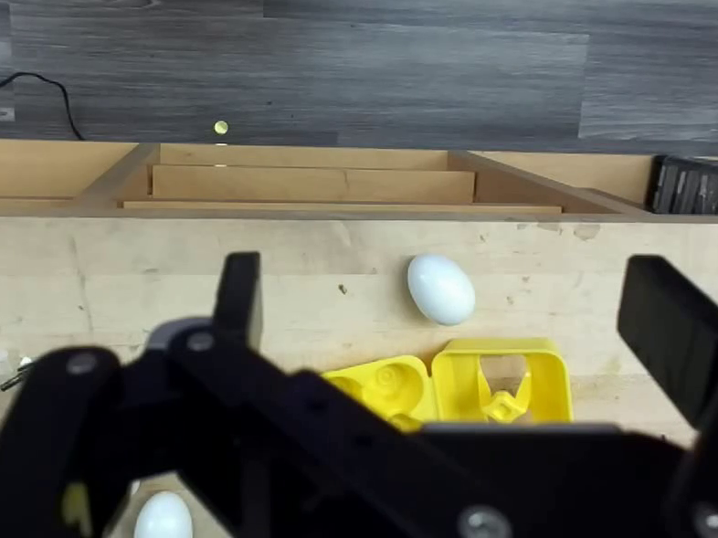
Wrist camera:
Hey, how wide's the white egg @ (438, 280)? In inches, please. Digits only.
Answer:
2.4
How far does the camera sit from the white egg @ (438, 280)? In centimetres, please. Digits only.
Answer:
52.0
